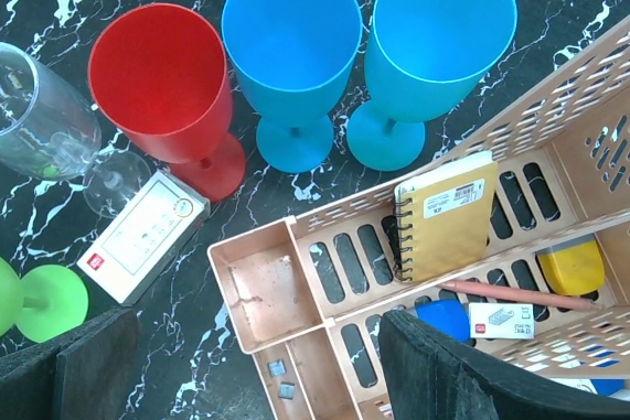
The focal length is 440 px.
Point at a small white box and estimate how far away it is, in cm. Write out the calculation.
Position in the image: (160, 219)
Opposite edges: (102, 287), (188, 187)
Size in the image = √((188 - 102)² + (287 - 187)²) = 132 px
True size ≈ 11.4 cm
Distance from the camera = focal length · true size / size in the image = 440 · 11.4 / 132 = 38.0 cm
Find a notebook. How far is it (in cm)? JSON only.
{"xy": [442, 204], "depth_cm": 33.3}
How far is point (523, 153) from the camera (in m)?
0.40
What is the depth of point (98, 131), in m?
0.30
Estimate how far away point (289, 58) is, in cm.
33.0
